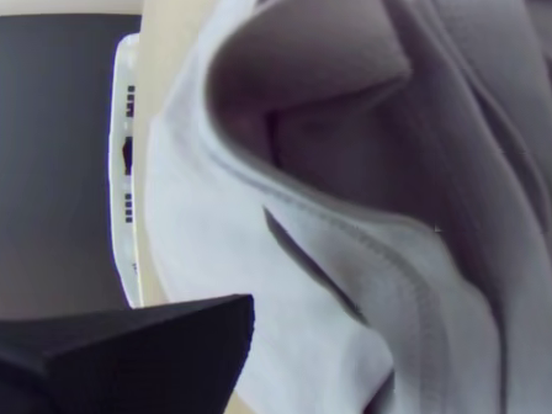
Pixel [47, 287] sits 153.4 cm from the camera.
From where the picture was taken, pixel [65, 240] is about 152.6 cm away.
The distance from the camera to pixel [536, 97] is 6.2 cm.
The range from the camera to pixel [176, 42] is 37.9 cm.
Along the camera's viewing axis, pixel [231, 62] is 7.7 cm out.
